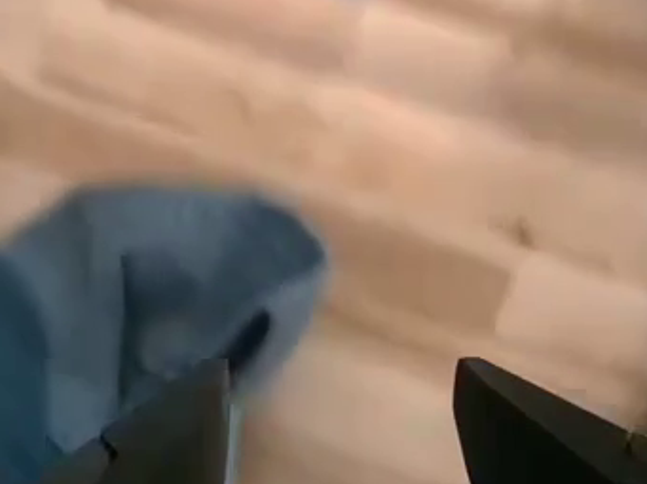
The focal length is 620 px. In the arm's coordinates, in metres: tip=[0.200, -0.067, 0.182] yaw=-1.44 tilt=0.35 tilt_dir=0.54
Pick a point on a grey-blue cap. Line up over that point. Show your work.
Grey-blue cap: pixel (160, 285)
Going straight down, the gripper lands at: (368, 300)
Offset right in the picture ≈ -0.098 m
Offset up in the picture ≈ 0.008 m
Picture right, in the arm's axes = (cos(yaw), sin(yaw)) = (cos(-1.44), sin(-1.44)) = (0.130, -0.991)
Picture up, in the arm's axes = (-sin(yaw), cos(yaw)) = (0.991, 0.130)
Move = offset right · picture right + offset up · picture up = -0.098 · (0.130, -0.991) + 0.008 · (0.991, 0.130) = (-0.005, 0.098) m
Target = tip + move = (0.200, -0.067) + (-0.005, 0.098) = (0.195, 0.031) m
Length of the move = √((-0.005)² + 0.098²) = 0.098 m
Lined up already (within 0.02 m)? 0.098 ≥ 0.02, so no
